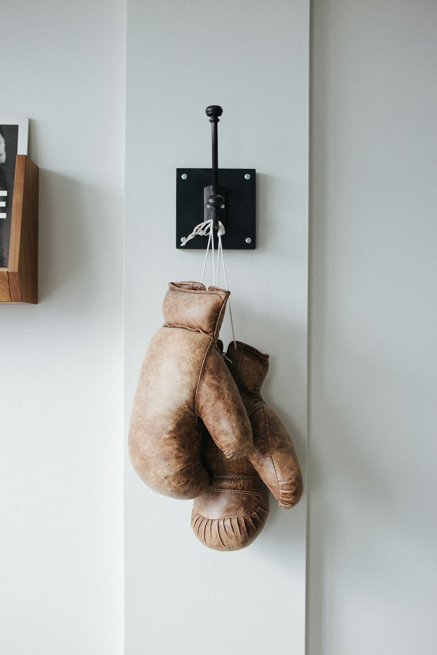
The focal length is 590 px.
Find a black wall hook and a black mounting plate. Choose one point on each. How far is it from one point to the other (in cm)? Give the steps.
Black wall hook: at (215, 195), depth ≈ 77.0 cm
Black mounting plate: at (228, 216), depth ≈ 84.0 cm
Difference in the image plane ≈ 2.3 cm
Depth difference = 84.0 - 77.0 = 7.0 cm
Straight-line distance = √(difference in the image plane² + depth difference²) = √(2.3² + 7.0²) = 7.4 cm
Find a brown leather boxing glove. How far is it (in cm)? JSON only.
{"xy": [186, 394], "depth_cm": 69.3}
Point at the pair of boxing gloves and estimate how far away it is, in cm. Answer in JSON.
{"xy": [209, 424], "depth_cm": 69.8}
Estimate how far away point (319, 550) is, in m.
0.878
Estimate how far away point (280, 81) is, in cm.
84.4
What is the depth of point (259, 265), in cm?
84.8
